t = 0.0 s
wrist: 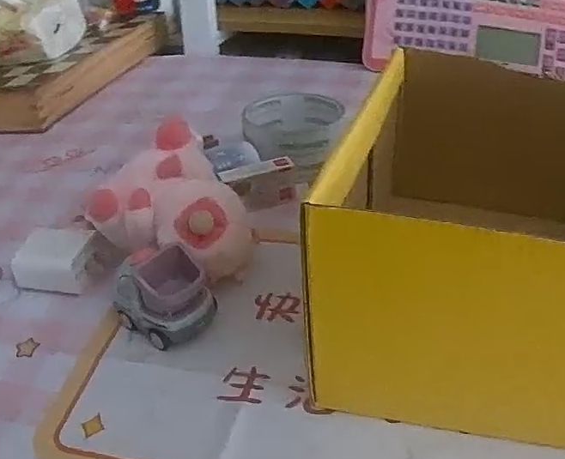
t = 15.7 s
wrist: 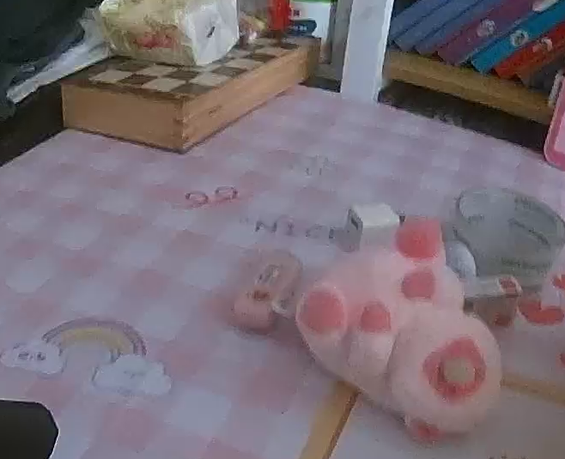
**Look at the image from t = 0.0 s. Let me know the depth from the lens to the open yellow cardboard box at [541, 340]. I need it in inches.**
approx. 9.6 inches

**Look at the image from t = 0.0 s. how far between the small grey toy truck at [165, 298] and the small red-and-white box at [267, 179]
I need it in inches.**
approx. 6.0 inches

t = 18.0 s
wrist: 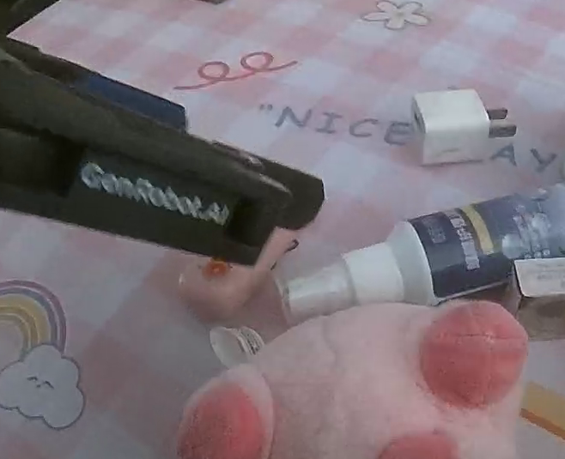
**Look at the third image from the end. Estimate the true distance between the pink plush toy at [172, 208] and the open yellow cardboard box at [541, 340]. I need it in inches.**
approx. 8.7 inches

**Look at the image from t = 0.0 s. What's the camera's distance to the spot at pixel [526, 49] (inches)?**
approx. 26.0 inches

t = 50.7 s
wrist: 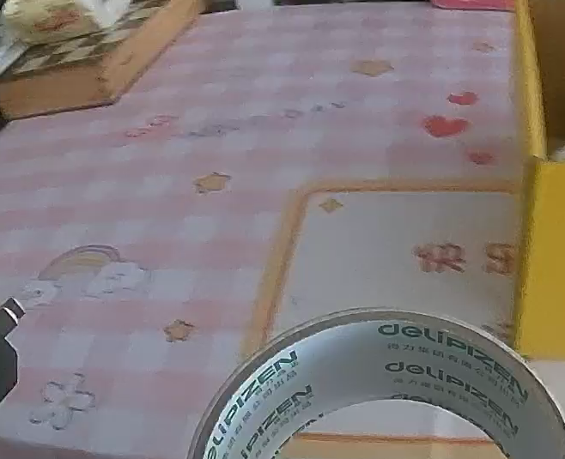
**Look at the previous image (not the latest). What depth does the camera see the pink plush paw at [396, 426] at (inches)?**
approx. 4.5 inches

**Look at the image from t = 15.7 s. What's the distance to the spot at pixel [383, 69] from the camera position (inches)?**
approx. 28.4 inches

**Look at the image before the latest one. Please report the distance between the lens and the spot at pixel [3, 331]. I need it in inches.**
approx. 10.0 inches

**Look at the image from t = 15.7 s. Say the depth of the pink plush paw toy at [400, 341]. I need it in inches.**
approx. 11.3 inches

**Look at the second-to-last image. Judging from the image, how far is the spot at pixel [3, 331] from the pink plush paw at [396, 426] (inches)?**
approx. 7.8 inches

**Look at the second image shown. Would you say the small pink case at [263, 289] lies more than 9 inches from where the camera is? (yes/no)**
yes

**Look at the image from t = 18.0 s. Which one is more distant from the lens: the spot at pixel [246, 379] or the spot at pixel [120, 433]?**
the spot at pixel [120, 433]

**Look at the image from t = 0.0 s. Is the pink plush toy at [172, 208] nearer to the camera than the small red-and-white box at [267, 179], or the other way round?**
the pink plush toy

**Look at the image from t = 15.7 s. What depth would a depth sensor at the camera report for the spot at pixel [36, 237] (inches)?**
approx. 17.5 inches

